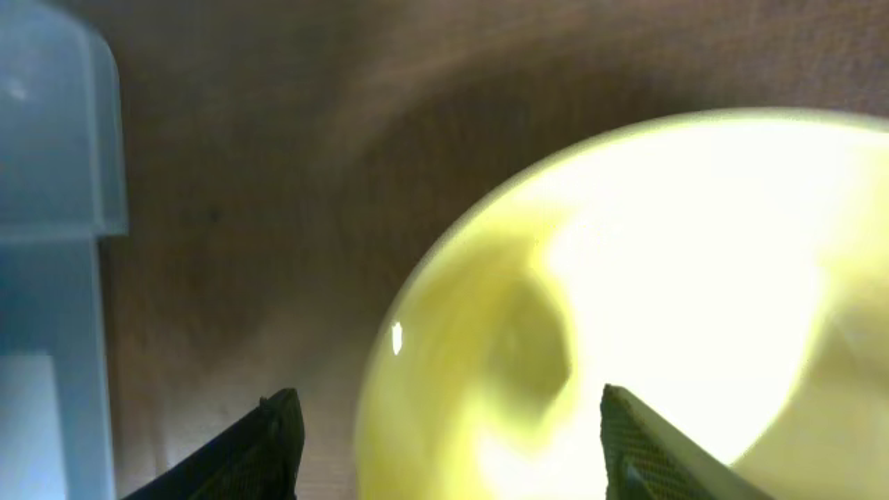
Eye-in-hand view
(1) Q: in the gripper frame, how should the end effector translate to align with the yellow bowl near (x=664, y=268)?
Solution: 5.4 cm to the right; 2.1 cm up.
(2) Along the direction of approach, how far does the yellow bowl near (x=664, y=268) lie ahead of the tips?
Solution: Roughly 2.6 cm.
